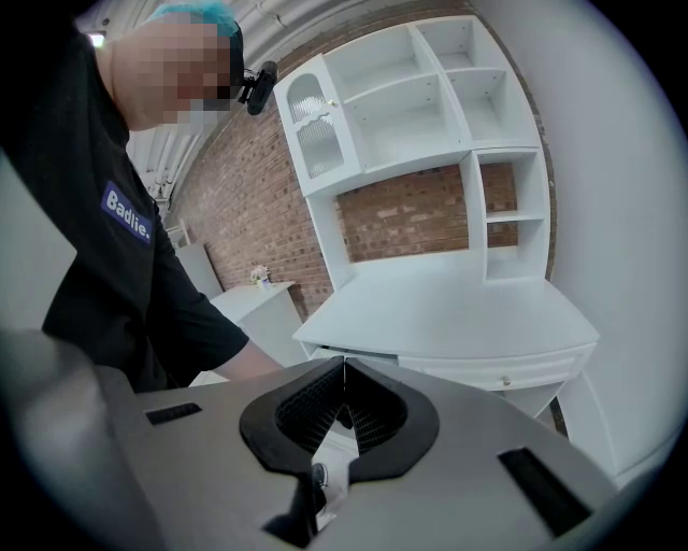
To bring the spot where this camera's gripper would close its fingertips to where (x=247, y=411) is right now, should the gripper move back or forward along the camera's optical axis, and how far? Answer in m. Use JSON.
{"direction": "back", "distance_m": 0.061}

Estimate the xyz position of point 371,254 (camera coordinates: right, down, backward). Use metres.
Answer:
(0.160, -0.127, -1.026)

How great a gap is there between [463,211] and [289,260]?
4.230 ft

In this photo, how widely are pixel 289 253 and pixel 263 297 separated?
0.417 metres

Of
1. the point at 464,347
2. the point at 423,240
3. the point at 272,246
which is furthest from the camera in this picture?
the point at 272,246

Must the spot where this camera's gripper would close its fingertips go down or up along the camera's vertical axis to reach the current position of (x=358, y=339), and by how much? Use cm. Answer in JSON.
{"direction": "down", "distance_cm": 15.3}

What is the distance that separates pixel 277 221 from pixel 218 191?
0.957m

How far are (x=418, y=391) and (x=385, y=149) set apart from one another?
93.4 centimetres

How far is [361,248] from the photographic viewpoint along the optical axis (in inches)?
40.74

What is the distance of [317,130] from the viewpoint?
1.811 ft

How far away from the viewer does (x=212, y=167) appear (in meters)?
1.282

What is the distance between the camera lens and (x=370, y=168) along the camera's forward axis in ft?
2.006

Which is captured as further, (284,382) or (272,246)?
(272,246)

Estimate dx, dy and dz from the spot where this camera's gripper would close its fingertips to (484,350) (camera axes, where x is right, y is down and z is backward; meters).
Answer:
(0.348, 0.135, -0.203)

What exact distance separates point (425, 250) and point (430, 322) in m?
0.539

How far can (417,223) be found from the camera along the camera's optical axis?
840 millimetres

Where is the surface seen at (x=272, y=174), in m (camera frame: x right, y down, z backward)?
(-0.565, -0.761, -1.069)

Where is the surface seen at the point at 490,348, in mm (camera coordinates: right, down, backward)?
(360, 184, -306)

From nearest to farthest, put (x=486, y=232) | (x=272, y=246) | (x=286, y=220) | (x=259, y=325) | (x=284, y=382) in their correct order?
(x=284, y=382) < (x=486, y=232) < (x=259, y=325) < (x=286, y=220) < (x=272, y=246)

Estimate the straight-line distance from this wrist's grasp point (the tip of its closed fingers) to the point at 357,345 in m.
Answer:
0.398

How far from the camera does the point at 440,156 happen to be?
0.467m

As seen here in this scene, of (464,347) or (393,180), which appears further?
(393,180)

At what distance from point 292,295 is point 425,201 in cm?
132.6

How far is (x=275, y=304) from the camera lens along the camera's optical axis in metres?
1.211

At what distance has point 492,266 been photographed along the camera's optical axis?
1.995ft

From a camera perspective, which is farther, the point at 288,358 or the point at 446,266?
the point at 288,358

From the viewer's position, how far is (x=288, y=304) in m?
1.336
